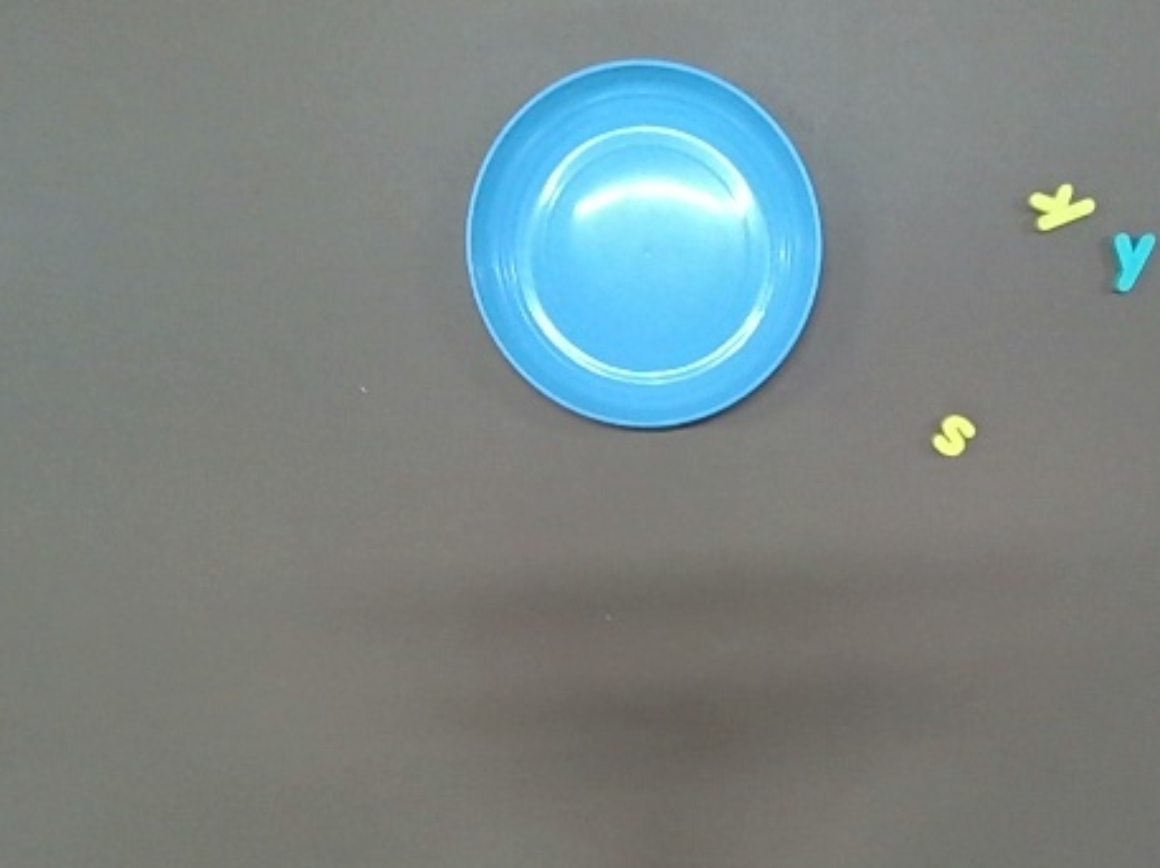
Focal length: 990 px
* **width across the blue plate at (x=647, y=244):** 7.7 inches
